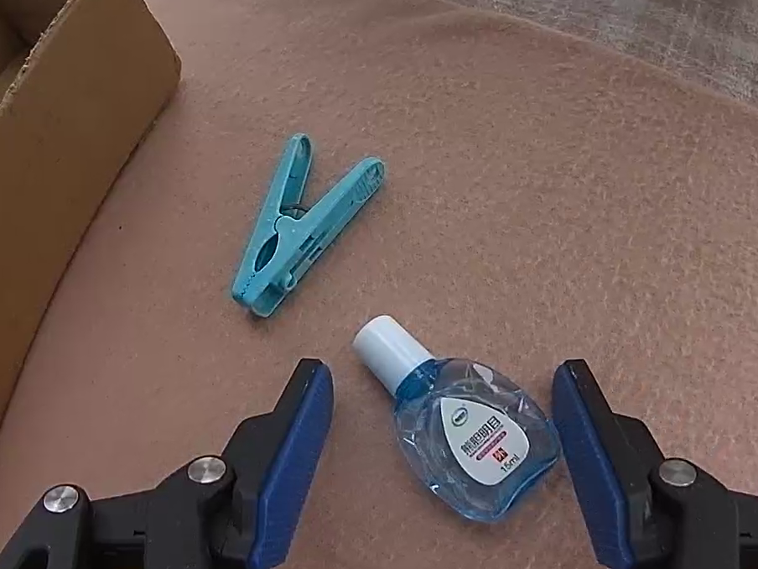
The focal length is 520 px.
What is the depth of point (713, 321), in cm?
12.4
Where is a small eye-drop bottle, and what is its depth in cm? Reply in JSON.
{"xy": [476, 431], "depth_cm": 10.5}
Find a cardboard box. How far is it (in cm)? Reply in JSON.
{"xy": [19, 175], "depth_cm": 11.7}
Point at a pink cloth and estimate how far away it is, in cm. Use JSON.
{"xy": [690, 200], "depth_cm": 13.9}
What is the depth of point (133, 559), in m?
0.061
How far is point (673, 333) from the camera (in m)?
0.124
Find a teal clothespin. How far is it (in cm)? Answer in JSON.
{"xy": [300, 234], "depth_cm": 13.5}
